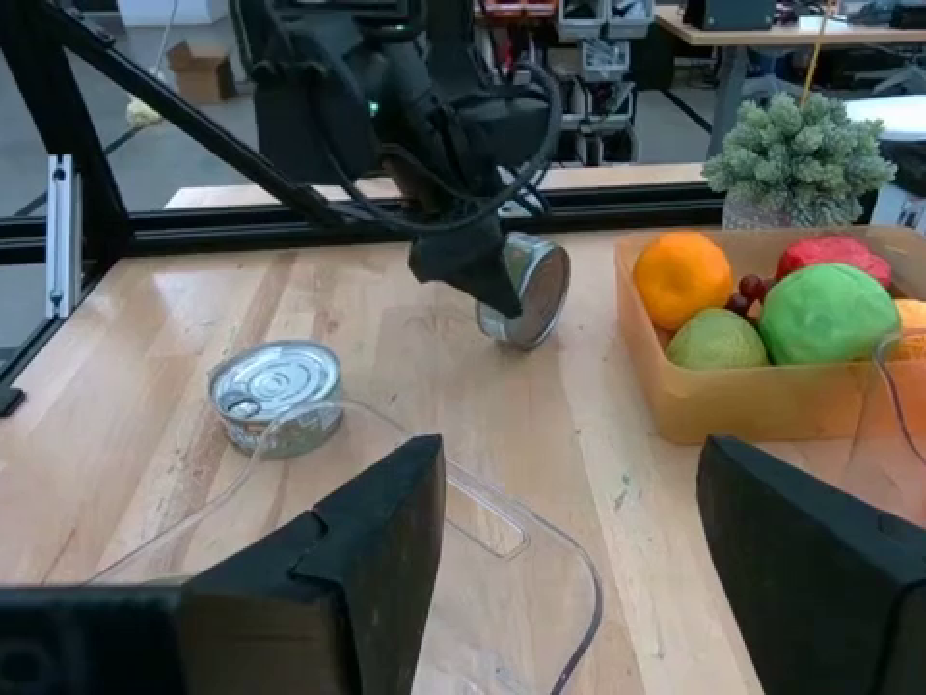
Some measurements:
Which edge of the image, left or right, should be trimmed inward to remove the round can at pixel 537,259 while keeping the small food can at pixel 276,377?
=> right
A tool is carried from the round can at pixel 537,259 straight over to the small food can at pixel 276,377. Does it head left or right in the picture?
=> left
